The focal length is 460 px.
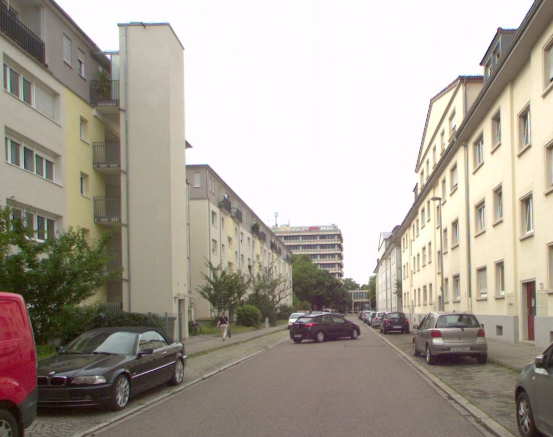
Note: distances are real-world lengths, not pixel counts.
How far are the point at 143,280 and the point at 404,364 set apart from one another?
16108mm

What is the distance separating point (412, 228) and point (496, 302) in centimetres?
2616

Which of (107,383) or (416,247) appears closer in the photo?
(107,383)

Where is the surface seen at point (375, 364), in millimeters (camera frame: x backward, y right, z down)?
(-12268, 2783, 3997)

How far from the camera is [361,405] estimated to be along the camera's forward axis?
22.7 feet

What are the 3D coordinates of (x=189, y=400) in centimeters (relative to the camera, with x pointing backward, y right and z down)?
(-846, -163, 334)

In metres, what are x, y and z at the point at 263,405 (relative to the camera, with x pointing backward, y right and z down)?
(-7.35, -0.22, 3.04)

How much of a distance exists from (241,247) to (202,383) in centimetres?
4747

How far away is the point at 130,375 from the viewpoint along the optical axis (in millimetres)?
8503

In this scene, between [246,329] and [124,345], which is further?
[246,329]

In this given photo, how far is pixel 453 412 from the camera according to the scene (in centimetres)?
617

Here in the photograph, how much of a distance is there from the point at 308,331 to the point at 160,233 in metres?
9.13

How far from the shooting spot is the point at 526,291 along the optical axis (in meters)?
15.8

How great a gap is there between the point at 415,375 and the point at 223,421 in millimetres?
5466

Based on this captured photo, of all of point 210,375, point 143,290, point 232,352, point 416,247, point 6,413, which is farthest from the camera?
point 416,247

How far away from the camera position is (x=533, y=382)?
449cm

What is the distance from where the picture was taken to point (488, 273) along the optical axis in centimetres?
1954

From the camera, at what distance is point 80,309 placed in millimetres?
15281

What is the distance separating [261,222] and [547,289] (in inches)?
2358

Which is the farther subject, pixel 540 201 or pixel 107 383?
pixel 540 201

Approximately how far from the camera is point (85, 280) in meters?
16.3

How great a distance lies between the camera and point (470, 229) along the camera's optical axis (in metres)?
22.7

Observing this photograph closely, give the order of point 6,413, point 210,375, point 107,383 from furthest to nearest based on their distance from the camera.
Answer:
point 210,375 > point 107,383 > point 6,413
